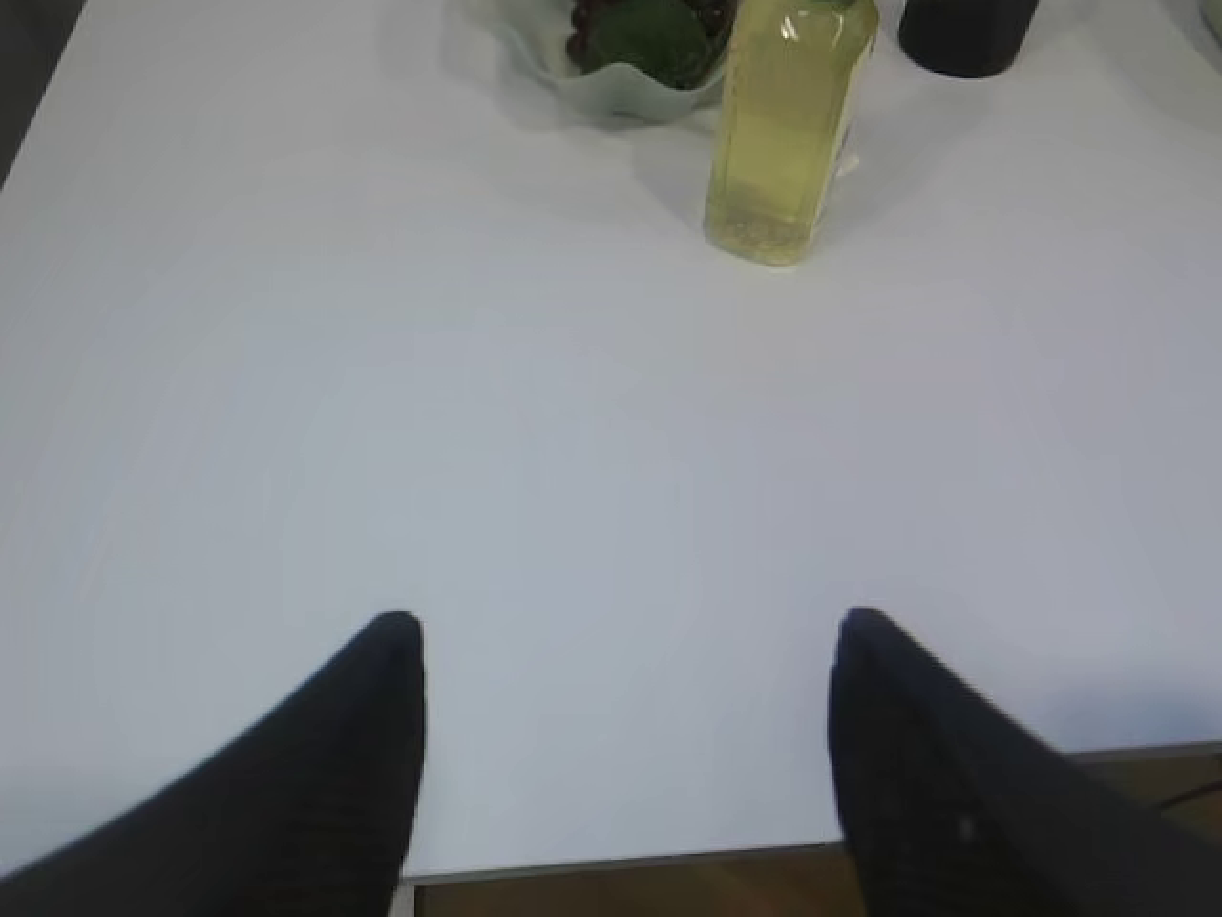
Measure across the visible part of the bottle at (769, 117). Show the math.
True size ≈ 5.8 cm
Edges: (725, 105), (842, 139)
Apparent size = sqrt((842 - 725)^2 + (139 - 105)^2) = 122 px
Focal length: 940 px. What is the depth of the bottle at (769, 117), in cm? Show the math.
Distance = focal length * true size / apparent size = 940 * 5.8 / 122 = 44.7 cm
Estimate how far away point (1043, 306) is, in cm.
50.0
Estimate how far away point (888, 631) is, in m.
0.111
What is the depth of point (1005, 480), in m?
0.436
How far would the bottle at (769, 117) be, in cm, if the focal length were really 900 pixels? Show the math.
Distance = focal length * true size / apparent size = 900 * 5.8 / 122 = 42.8 cm
